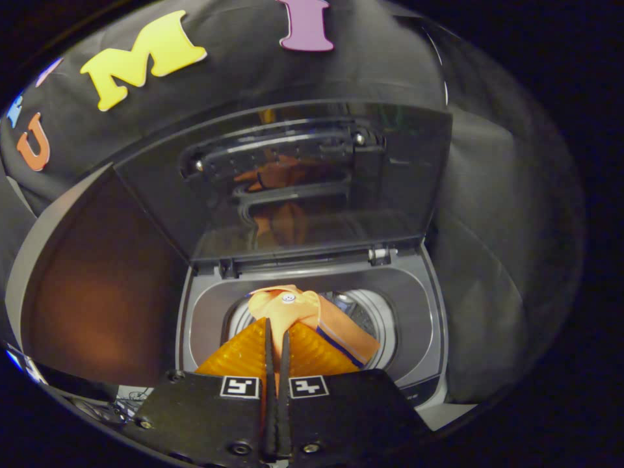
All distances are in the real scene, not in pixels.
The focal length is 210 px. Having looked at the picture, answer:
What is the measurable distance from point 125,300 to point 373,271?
1.114ft

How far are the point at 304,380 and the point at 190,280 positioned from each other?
0.950 ft

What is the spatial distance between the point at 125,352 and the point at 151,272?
6.39 inches

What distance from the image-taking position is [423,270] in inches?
10.08

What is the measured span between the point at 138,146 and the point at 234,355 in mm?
664

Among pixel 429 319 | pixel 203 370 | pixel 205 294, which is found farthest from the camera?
pixel 205 294

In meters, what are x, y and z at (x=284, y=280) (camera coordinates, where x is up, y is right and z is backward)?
(-0.069, -0.035, -0.264)

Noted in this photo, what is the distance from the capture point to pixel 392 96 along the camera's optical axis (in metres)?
0.397

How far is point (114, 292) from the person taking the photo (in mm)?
165

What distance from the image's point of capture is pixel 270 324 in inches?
4.91

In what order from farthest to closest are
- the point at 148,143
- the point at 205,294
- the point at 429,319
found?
the point at 148,143 > the point at 205,294 > the point at 429,319

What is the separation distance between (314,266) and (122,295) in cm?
27.1

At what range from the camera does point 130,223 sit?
0.730ft

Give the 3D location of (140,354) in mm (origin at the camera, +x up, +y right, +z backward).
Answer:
(-200, -231, -166)

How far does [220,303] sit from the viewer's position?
27.6cm

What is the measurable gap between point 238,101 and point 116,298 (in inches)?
21.95

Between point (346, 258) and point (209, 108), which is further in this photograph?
point (209, 108)

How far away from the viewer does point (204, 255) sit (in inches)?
11.49

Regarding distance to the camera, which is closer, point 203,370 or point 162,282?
point 203,370

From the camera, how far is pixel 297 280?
265 mm

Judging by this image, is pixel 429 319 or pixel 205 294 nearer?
pixel 429 319

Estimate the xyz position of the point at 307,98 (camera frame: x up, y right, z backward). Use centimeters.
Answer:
(42.0, 0.7, -45.2)

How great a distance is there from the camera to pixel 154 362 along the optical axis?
0.184 metres
